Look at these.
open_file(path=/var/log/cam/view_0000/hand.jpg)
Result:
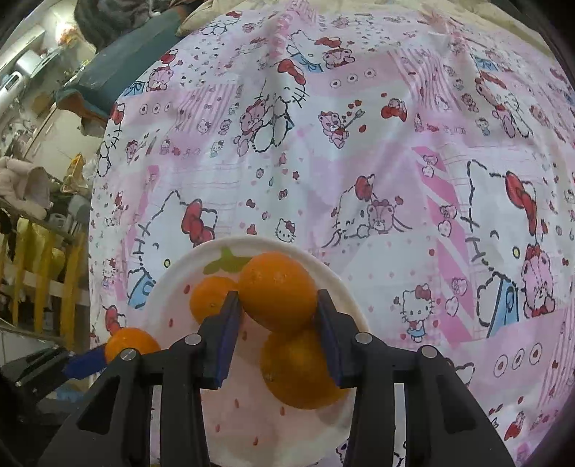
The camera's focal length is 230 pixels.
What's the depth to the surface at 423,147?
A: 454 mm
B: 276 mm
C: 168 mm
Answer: C: 168 mm
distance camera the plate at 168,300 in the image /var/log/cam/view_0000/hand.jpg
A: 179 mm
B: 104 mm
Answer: A: 179 mm
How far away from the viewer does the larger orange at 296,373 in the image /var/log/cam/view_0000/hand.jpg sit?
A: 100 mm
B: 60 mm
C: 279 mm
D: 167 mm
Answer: A: 100 mm
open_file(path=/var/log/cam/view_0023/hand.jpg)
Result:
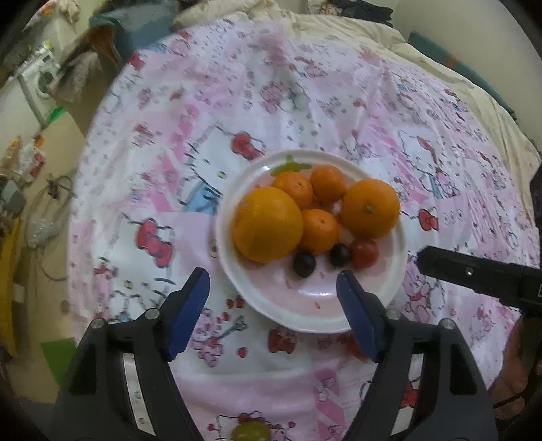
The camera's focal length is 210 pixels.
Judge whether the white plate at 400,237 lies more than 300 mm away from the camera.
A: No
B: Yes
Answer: A: No
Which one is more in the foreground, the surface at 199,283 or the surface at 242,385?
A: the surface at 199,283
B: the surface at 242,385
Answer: A: the surface at 199,283
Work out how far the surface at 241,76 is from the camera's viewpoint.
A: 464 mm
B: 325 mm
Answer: B: 325 mm
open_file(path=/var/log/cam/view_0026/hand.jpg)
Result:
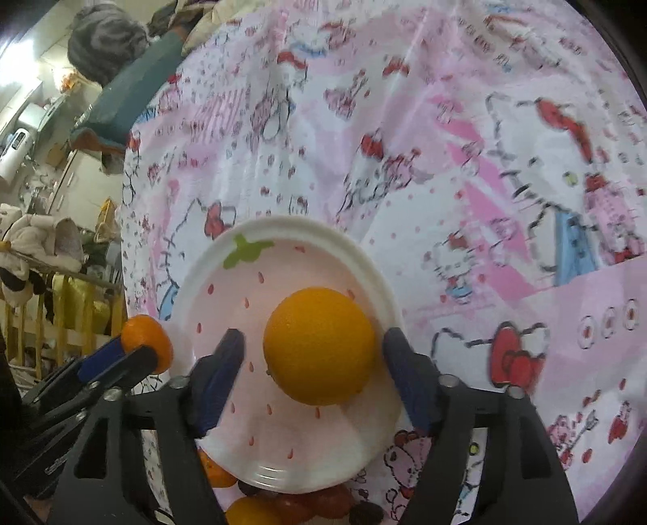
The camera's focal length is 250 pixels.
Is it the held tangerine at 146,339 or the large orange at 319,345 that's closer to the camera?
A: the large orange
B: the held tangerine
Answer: A: the large orange
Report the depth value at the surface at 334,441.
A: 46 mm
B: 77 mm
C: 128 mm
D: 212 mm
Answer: C: 128 mm
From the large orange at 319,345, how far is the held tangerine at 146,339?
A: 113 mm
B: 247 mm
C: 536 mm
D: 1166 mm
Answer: A: 113 mm
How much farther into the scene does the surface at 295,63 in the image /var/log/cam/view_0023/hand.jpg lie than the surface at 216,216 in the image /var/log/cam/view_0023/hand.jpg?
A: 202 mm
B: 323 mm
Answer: A: 202 mm
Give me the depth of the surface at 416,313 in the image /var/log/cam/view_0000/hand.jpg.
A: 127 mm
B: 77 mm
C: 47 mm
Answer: A: 127 mm
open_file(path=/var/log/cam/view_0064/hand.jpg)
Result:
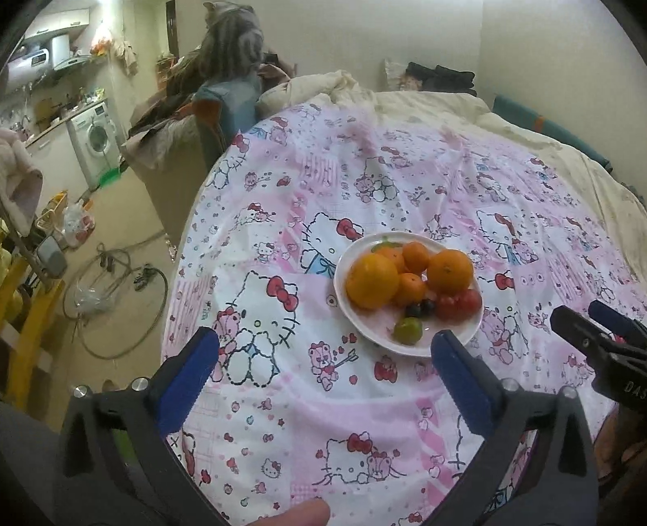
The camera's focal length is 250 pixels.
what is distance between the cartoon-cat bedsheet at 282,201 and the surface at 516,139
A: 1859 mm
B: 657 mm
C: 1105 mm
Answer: C: 1105 mm
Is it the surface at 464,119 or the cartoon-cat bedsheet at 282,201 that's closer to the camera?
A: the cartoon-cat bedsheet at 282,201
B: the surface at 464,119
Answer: A: the cartoon-cat bedsheet at 282,201
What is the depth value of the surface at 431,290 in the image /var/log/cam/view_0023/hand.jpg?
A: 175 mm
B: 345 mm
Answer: A: 175 mm
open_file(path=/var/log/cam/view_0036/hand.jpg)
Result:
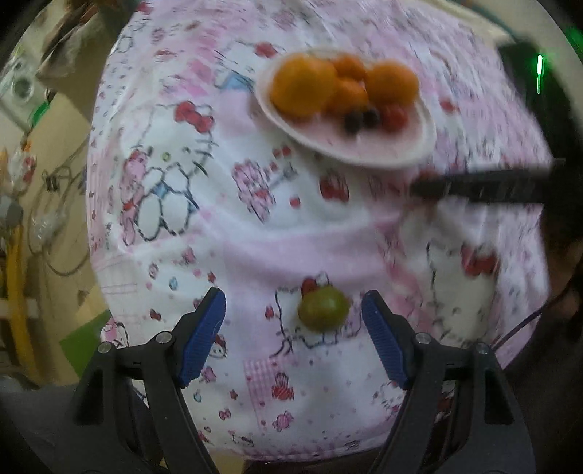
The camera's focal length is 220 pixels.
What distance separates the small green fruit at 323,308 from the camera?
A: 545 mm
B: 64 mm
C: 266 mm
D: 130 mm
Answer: D: 130 mm
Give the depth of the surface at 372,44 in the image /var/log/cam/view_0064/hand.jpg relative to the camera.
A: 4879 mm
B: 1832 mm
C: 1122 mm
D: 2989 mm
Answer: C: 1122 mm
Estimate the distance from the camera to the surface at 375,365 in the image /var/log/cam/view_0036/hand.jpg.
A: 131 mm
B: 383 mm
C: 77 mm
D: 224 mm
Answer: A: 131 mm
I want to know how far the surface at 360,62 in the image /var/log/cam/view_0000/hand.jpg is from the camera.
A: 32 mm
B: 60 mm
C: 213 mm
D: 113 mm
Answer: C: 213 mm
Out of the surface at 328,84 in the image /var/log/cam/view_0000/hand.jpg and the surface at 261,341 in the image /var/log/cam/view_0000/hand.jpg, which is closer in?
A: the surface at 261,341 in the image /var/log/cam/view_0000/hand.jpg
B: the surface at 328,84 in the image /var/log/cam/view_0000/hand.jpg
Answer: A: the surface at 261,341 in the image /var/log/cam/view_0000/hand.jpg
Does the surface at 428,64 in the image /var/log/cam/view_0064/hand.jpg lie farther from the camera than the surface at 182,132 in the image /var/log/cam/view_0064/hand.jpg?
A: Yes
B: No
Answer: A: Yes
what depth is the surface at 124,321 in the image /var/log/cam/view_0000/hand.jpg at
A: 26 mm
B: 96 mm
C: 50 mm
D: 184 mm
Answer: D: 184 mm
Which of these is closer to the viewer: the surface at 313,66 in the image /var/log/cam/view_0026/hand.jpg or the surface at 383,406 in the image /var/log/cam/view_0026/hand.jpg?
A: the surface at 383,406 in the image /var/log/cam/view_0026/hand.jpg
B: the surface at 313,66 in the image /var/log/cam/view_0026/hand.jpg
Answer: A: the surface at 383,406 in the image /var/log/cam/view_0026/hand.jpg
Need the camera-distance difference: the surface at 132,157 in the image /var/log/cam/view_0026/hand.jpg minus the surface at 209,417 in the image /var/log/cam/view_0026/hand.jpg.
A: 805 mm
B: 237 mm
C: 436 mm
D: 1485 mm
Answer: B: 237 mm
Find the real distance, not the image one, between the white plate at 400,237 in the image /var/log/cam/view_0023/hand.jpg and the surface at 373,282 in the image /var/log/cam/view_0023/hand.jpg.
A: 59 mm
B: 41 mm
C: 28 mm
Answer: A: 59 mm
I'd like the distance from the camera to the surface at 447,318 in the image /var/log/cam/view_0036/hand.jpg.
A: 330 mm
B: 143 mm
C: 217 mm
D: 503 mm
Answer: B: 143 mm
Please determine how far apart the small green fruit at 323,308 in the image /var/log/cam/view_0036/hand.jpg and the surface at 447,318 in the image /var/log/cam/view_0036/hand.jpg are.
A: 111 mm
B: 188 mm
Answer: A: 111 mm
